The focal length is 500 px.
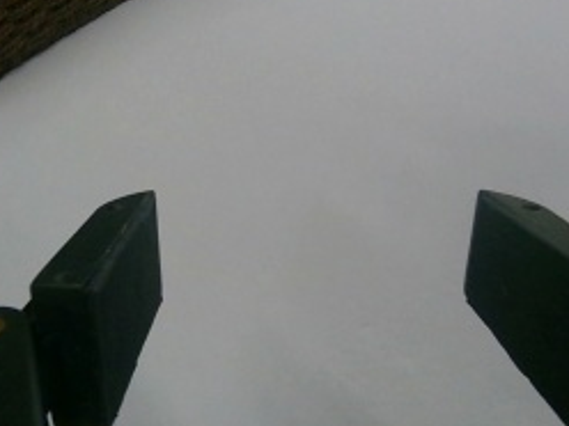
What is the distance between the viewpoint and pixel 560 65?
0.260m

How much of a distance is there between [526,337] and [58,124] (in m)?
0.307

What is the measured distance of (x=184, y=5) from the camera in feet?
1.179

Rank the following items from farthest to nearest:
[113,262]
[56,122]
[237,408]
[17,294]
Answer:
[56,122], [17,294], [237,408], [113,262]

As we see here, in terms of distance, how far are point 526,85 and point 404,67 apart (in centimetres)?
6.3

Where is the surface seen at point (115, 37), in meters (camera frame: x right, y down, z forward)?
(-0.123, -0.128, 0.356)

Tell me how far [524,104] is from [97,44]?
28.5 cm

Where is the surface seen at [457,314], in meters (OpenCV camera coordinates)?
(0.069, 0.041, 0.202)

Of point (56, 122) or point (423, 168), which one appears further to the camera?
point (56, 122)

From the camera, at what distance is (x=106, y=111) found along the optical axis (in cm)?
31.3

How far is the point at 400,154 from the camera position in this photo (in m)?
0.249

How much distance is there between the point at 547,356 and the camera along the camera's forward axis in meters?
0.081

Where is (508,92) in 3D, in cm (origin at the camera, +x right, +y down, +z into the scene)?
(11.4, -6.2, 25.7)

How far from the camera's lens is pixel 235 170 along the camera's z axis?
0.870 ft

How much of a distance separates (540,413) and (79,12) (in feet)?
1.236

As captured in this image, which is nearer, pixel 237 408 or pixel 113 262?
pixel 113 262

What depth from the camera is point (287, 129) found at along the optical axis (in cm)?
27.4

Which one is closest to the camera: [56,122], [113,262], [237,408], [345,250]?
[113,262]

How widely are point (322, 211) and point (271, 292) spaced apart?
46 millimetres

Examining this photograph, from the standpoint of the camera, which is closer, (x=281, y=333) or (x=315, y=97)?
(x=281, y=333)

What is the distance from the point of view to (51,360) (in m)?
0.071

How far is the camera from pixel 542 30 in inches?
10.85

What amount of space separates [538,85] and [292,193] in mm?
137
